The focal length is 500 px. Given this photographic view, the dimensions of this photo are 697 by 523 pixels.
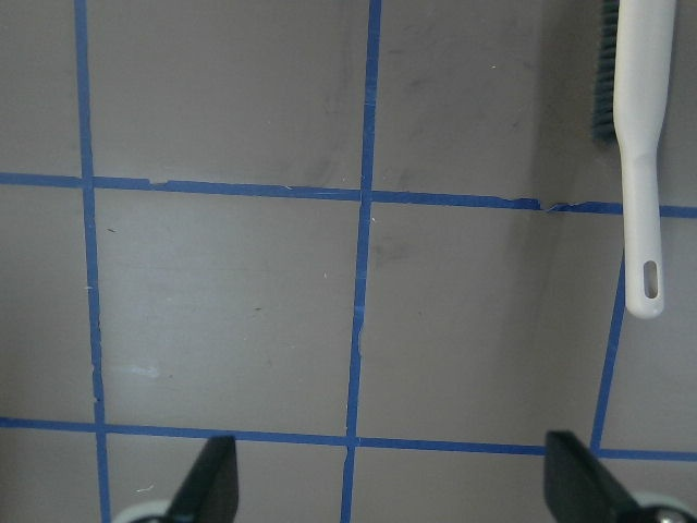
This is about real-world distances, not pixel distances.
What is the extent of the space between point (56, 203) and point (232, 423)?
0.261 m

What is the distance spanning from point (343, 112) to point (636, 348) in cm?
34.9

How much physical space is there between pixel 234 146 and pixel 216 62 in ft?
0.230

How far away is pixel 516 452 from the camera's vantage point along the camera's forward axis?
1.631ft

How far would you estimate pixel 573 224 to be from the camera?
0.451 meters

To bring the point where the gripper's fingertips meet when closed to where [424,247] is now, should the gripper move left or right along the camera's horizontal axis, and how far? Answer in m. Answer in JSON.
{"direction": "right", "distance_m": 0.052}

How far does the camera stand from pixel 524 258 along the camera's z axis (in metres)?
0.457

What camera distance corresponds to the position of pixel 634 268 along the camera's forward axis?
14.91 inches

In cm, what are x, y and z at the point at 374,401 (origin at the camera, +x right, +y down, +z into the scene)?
(1.8, 13.9, 48.7)

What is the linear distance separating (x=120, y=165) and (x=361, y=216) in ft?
0.709

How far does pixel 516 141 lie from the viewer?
1.430 feet

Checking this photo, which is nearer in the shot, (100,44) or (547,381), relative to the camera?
(100,44)

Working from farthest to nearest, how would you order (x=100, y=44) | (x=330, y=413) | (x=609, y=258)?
1. (x=330, y=413)
2. (x=609, y=258)
3. (x=100, y=44)

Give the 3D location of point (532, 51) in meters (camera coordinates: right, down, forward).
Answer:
(0.148, -0.173, 0.420)

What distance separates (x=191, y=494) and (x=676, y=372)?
19.92 inches

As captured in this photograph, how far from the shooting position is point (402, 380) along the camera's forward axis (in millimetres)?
483

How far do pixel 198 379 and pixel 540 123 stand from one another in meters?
0.391

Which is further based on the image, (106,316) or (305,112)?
(106,316)

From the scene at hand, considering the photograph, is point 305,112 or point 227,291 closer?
point 305,112

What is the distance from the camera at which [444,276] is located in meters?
0.461

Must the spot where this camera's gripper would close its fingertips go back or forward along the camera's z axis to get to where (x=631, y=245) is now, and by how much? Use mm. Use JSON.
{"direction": "forward", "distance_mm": 223}

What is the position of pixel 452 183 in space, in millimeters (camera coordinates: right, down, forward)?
(86, -66, 444)

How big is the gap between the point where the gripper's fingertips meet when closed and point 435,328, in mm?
319

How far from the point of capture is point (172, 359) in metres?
0.480

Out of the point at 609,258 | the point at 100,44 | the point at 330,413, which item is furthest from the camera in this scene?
the point at 330,413

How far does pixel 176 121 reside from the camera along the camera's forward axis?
433mm

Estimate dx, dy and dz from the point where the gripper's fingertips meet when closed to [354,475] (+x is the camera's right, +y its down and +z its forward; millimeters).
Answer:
(-12, 158, 345)
